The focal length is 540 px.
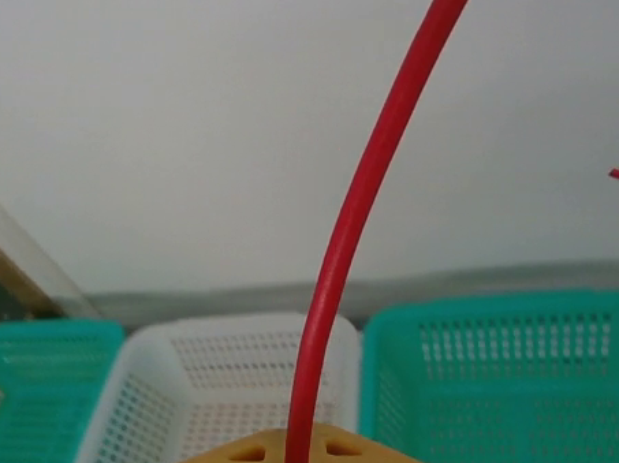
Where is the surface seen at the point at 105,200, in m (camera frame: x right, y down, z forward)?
(-0.233, -0.036, 0.611)

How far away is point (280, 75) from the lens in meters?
0.457

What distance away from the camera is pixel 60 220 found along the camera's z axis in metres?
0.654

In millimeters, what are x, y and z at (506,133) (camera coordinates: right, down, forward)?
(168, -84, 467)

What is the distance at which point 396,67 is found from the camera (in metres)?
0.436

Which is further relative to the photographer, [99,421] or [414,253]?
[414,253]

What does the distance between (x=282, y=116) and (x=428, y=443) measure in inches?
13.43

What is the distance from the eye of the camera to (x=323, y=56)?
439mm

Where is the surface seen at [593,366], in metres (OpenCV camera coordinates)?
(0.268, 0.128, 0.507)

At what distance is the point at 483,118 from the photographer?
0.459 metres

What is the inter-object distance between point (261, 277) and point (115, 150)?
0.234m

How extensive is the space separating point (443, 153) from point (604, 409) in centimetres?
28.0

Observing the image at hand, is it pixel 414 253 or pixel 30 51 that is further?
pixel 414 253

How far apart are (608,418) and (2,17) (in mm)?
644

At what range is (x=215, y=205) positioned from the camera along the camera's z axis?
59.0cm

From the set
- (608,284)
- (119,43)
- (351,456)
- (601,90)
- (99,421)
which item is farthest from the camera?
(608,284)

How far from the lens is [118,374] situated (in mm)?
554

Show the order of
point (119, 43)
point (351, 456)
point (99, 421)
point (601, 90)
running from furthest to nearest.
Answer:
point (99, 421)
point (119, 43)
point (601, 90)
point (351, 456)

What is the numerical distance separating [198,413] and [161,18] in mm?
418

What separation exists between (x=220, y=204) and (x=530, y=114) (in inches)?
12.48

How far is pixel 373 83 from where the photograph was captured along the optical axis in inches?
17.75

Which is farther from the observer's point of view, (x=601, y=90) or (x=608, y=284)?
(x=608, y=284)

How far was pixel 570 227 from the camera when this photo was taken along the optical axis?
1.757ft
